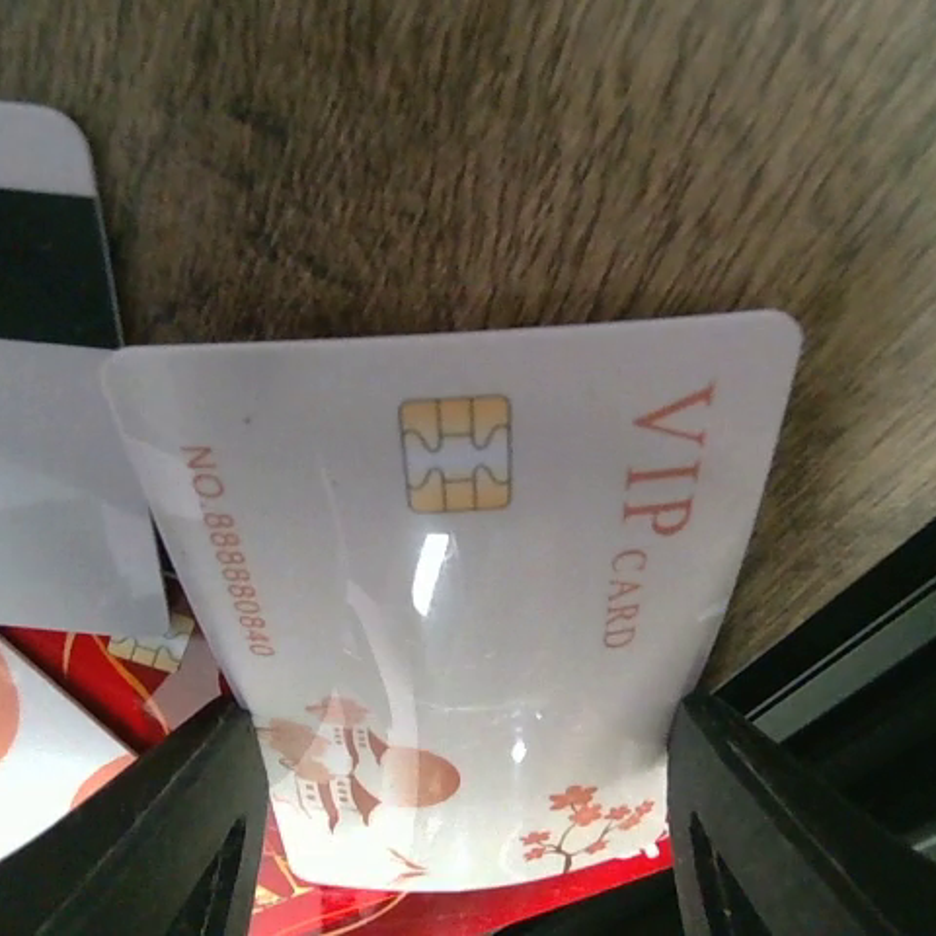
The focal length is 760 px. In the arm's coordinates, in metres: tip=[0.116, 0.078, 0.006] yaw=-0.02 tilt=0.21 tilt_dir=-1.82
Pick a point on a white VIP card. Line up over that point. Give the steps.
White VIP card: pixel (457, 550)
Where the gripper would land: (468, 742)
Gap right in the picture ≈ -0.001 m
Gap up in the picture ≈ 0.036 m
Picture right, in the arm's axes = (cos(yaw), sin(yaw)) = (cos(-0.02), sin(-0.02)) = (1.000, -0.020)
Picture up, in the arm's axes = (-sin(yaw), cos(yaw)) = (0.020, 1.000)
Move = gap right · picture right + gap up · picture up = -0.001 · (1.000, -0.020) + 0.036 · (0.020, 1.000) = (0.000, 0.036) m
Goal = tip + move = (0.116, 0.078) + (0.000, 0.036) = (0.116, 0.114) m
Length of the move = √(0.000² + 0.036²) = 0.036 m
Lined up to begin with (within 0.02 m)? 0.036 ≥ 0.02, so no
